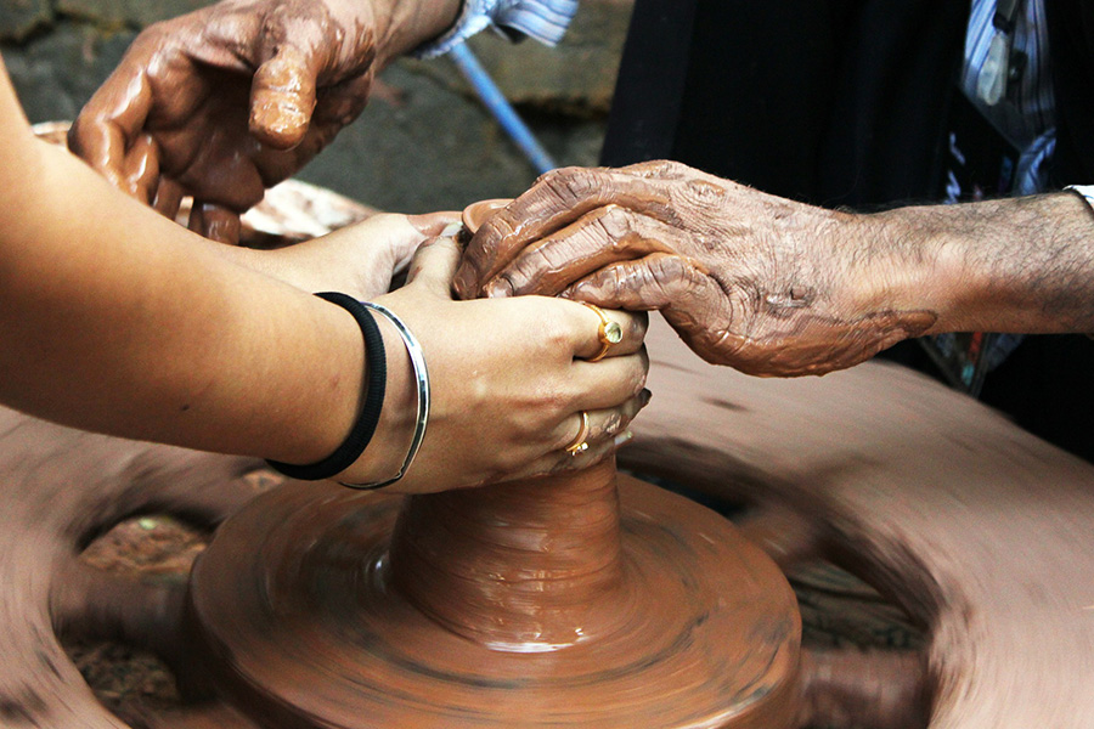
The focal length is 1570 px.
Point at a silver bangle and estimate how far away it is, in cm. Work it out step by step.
Position in the image: (419, 389)
Edge pixels: (398, 479), (400, 318)
Span in the image = √((400 - 398)² + (479 - 318)²) = 161 px
Real span ≈ 5.7 cm
Depth = focal length × real span / span in the image = 1570 × 5.7 / 161 = 55.6 cm
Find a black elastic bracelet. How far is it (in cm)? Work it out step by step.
Position in the image: (366, 411)
Edge pixels: (330, 476), (371, 314)
Span in the image = √((371 - 330)² + (476 - 314)²) = 167 px
Real span ≈ 5.9 cm
Depth = focal length × real span / span in the image = 1570 × 5.9 / 167 = 55.5 cm
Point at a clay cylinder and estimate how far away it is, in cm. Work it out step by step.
Position in the image: (514, 559)
Edge pixels: (390, 566), (619, 554)
Span in the image = √((619 - 390)² + (566 - 554)²) = 229 px
Real span ≈ 9.4 cm
Depth = focal length × real span / span in the image = 1570 × 9.4 / 229 = 64.4 cm
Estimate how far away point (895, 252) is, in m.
0.714
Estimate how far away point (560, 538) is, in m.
0.648
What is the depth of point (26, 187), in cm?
46.6
